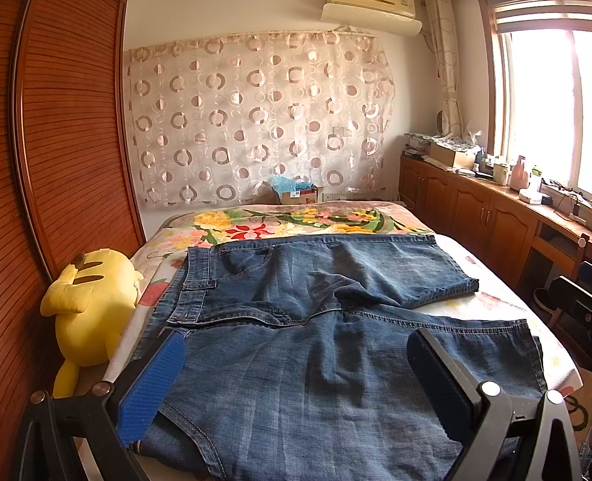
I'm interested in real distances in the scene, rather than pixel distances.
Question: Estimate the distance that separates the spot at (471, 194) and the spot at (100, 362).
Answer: 1923 millimetres

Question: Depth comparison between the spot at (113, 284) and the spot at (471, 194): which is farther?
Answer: the spot at (471, 194)

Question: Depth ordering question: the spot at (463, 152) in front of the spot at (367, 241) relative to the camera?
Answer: no

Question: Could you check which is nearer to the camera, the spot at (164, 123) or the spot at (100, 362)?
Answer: the spot at (100, 362)

